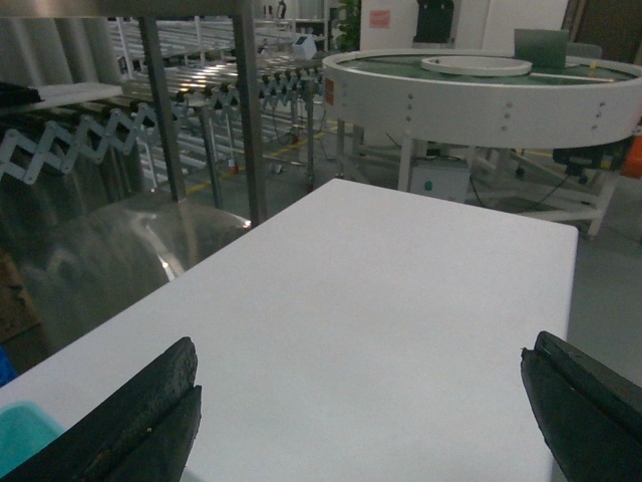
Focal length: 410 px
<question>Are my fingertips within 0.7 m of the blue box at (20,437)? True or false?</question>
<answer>True</answer>
